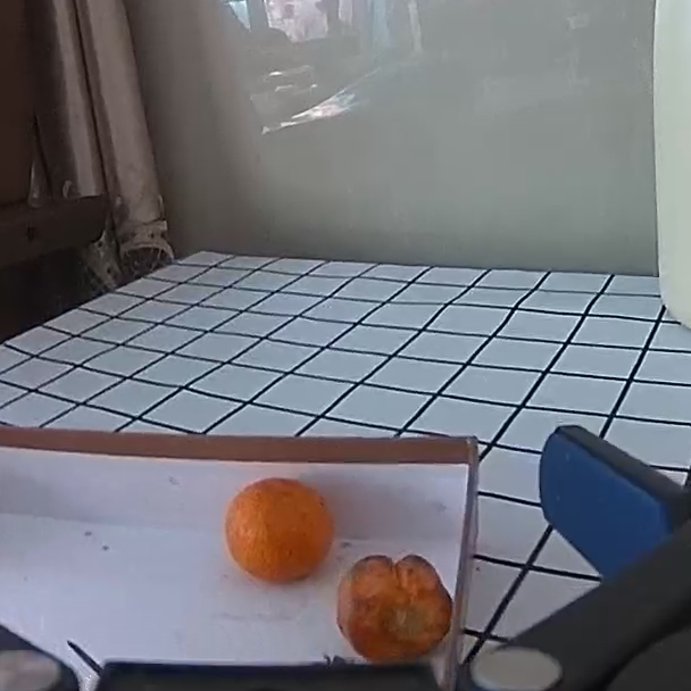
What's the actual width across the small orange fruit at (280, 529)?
around 1.5 in
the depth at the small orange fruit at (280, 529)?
around 11.5 in
